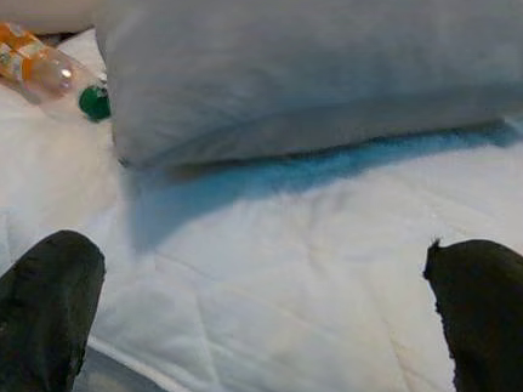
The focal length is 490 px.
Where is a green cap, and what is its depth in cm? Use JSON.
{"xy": [94, 100], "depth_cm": 46.3}
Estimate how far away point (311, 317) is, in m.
0.314
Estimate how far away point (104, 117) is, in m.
0.477
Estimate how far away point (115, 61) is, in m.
0.352
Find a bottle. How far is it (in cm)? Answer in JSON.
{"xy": [53, 78], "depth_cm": 50.4}
